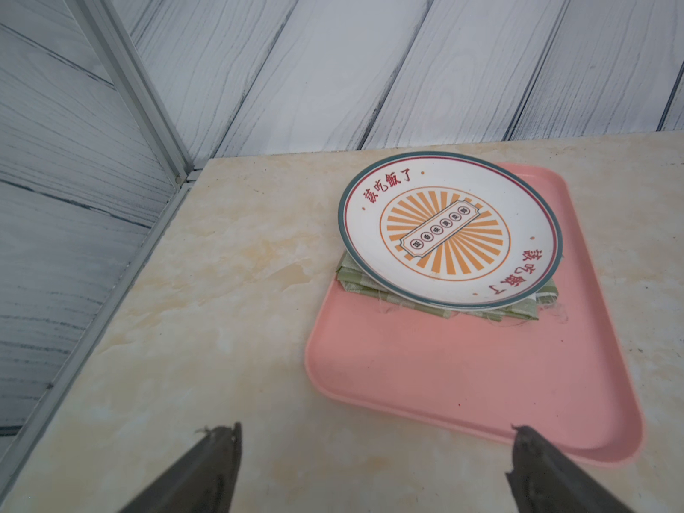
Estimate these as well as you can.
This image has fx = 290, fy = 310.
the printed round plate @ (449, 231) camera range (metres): 0.266
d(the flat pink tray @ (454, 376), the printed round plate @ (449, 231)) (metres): 0.126
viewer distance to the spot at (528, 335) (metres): 0.207
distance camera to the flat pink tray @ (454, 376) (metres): 0.194
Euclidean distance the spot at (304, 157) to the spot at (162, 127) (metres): 0.209
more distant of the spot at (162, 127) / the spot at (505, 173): spot at (162, 127)
